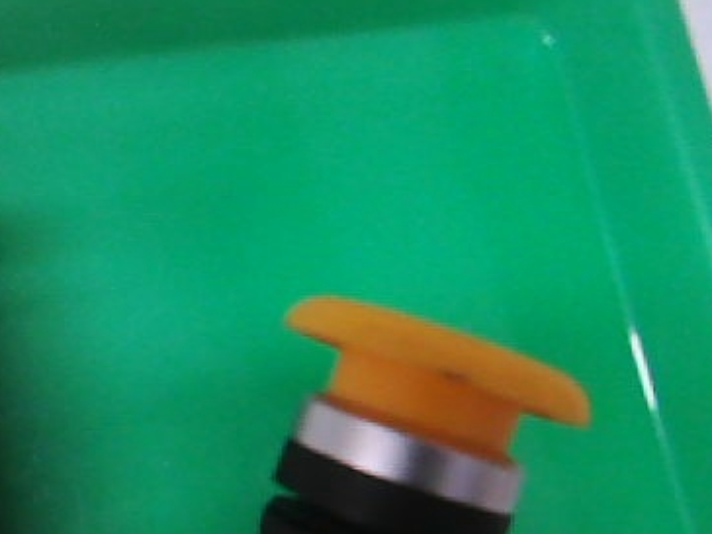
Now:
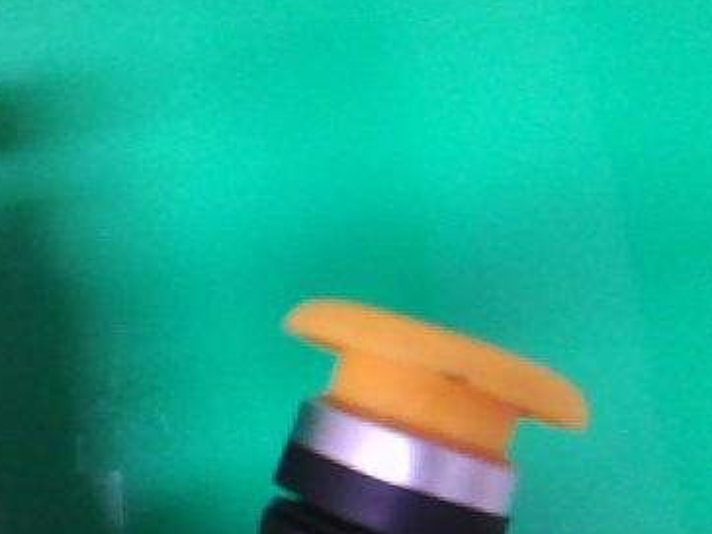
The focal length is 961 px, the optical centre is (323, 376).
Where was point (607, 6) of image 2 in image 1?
[437, 172]
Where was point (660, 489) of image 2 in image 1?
out of view
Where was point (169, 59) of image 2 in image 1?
[88, 206]
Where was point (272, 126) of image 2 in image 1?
[171, 258]
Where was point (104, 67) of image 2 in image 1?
[35, 211]
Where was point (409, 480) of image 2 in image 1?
moved
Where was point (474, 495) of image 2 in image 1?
moved
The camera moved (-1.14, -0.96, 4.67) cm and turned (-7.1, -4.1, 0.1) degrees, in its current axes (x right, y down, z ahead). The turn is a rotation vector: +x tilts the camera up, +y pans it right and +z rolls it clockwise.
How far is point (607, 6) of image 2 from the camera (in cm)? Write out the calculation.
Match in image 1: (437, 172)
Lens distortion: small
Without the rotation = (437, 172) rotated by (7.1, 4.1, -0.1) degrees = (512, 40)
Parallax in x = 512 − 607 = -95 px
Pixels from centre = 512 − 323 = 189 px
Depth = (focal length × move right − pixels from centre × move ahead) ÷ parallax = (961 × (-1.14) − 189 × 4.67) ÷ (-95) = (-1095.54 − 882.63) ÷ (-95) = -1978.17 ÷ (-95) = 20.8 cm
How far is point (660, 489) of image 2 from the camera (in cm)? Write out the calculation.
Match in image 1: out of view, so can't triangulate
Depth ≈ 21.3 cm
